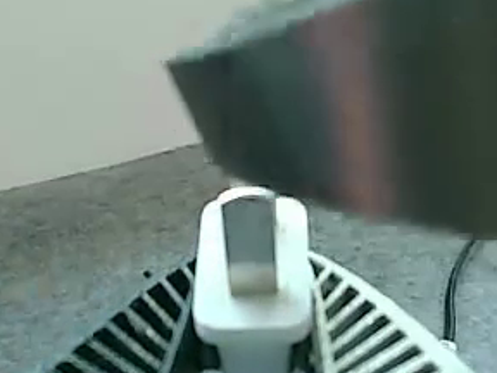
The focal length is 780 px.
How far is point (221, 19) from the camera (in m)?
0.559
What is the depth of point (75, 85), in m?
0.514
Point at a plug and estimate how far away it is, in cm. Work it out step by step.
Position in the image: (252, 287)
Endpoints: (194, 320), (311, 320)
Size in the image = 311 - 194 = 117 px
Real size ≈ 1.6 cm
Depth = focal length × real size / size in the image = 780 × 1.6 / 117 = 10.7 cm
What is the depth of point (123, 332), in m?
0.105
